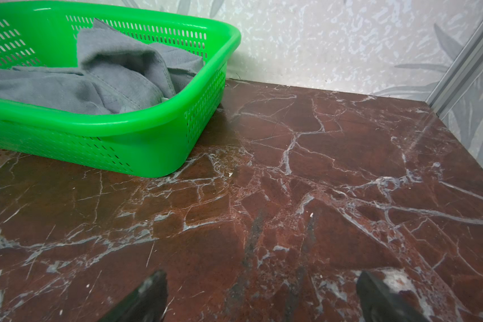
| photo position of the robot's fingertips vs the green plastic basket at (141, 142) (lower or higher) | lower |
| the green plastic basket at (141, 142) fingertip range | 141 millimeters |
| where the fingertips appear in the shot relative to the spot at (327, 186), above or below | below |
